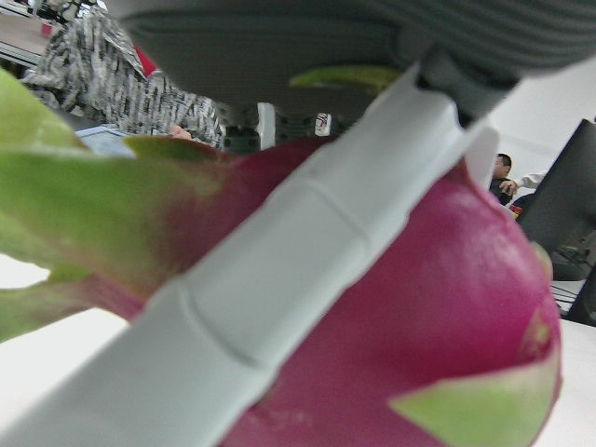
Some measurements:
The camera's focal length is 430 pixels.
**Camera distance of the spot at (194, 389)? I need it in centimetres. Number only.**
6.8

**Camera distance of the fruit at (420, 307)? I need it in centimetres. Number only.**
9.0

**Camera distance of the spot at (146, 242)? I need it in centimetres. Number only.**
9.3

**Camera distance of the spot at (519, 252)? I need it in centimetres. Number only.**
10.0

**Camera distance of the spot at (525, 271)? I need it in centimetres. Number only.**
9.8

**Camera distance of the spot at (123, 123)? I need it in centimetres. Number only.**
129.5

